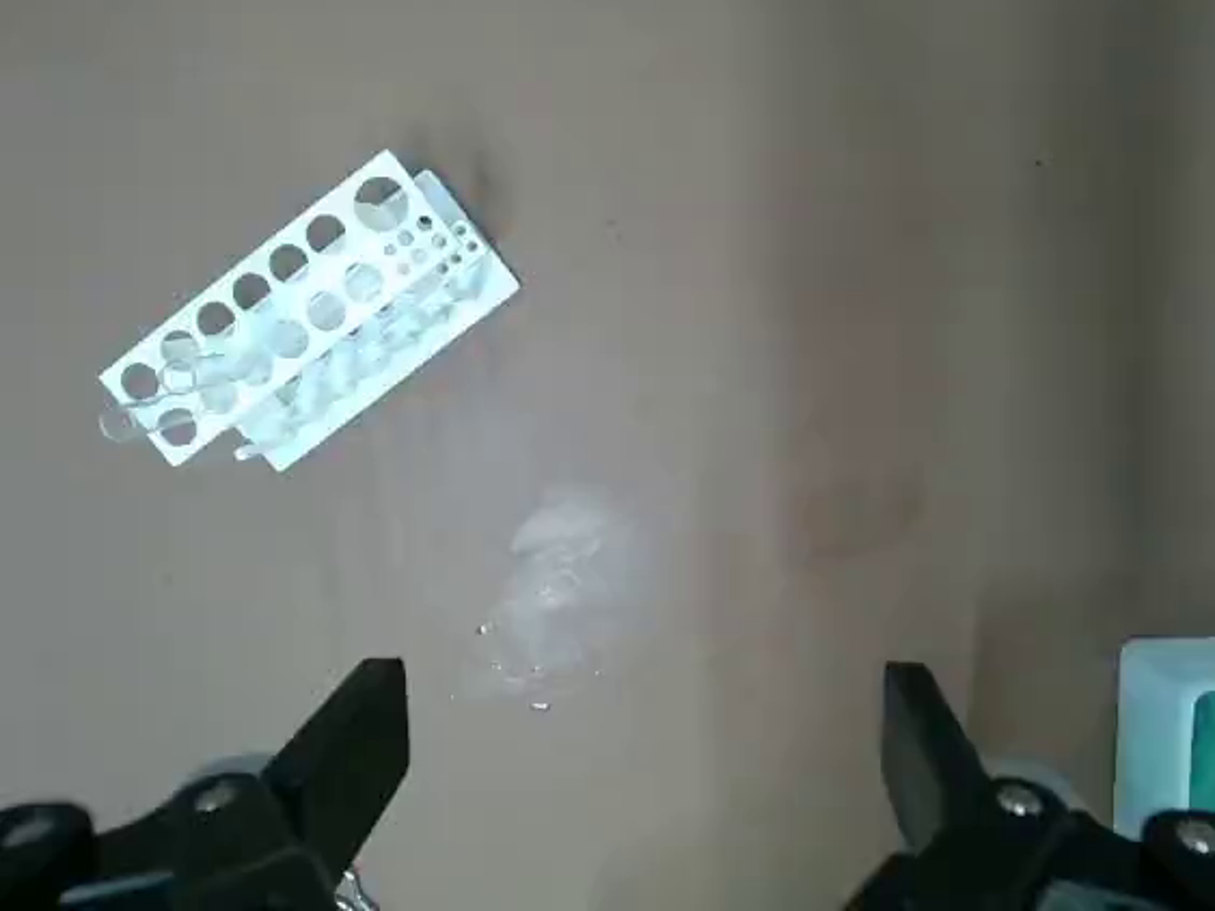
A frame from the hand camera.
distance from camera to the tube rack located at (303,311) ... 48.8cm
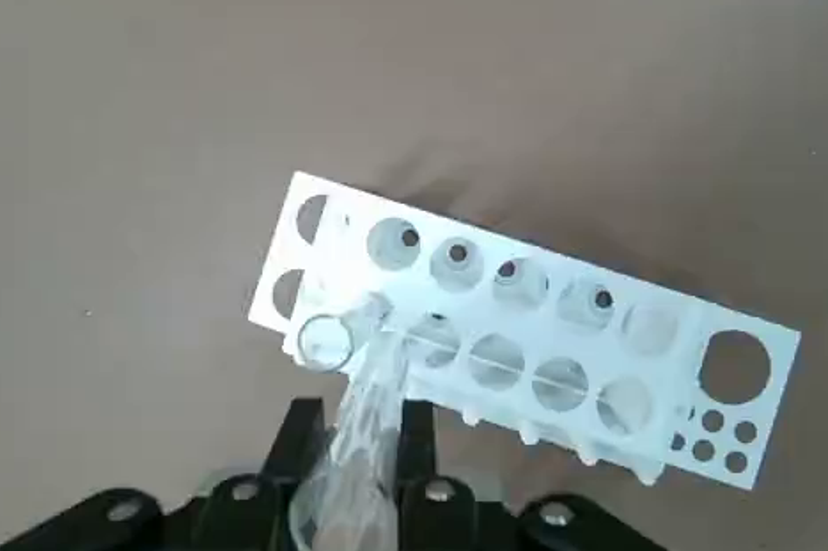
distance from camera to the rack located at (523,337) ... 28.8cm
